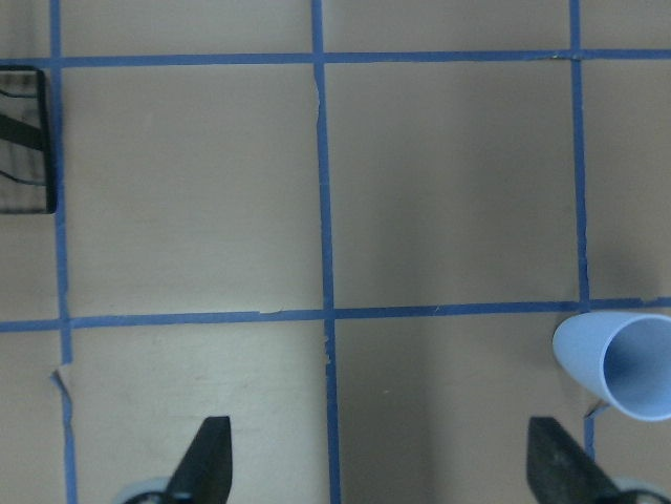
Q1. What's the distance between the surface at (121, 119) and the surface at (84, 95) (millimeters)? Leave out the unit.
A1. 40

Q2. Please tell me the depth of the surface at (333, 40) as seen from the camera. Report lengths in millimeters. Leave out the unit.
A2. 451

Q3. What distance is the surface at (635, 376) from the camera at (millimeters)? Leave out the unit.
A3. 417

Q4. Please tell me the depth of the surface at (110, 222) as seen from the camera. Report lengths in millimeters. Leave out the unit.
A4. 444

